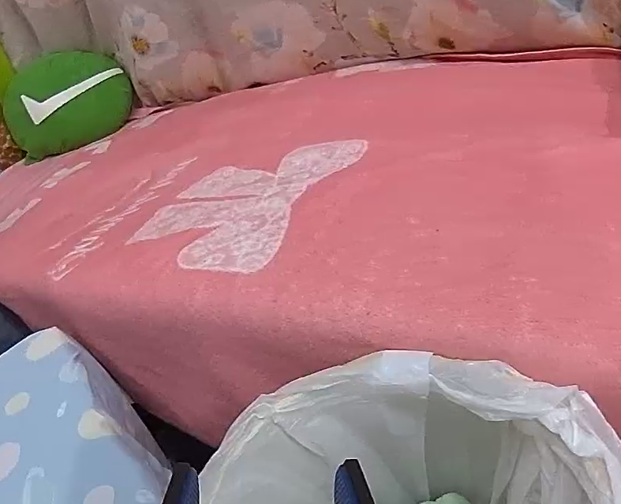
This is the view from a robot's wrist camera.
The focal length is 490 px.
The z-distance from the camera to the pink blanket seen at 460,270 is 360 millimeters.
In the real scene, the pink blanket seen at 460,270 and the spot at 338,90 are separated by 570 millimeters, point to point.
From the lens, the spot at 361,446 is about 354 millimeters away.
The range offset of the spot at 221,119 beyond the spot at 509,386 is 619 millimeters.
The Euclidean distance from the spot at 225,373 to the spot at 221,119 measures 590 millimeters.
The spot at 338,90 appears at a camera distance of 841 millimeters.
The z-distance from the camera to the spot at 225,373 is 449 millimeters.
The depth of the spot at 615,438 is 224 millimeters.
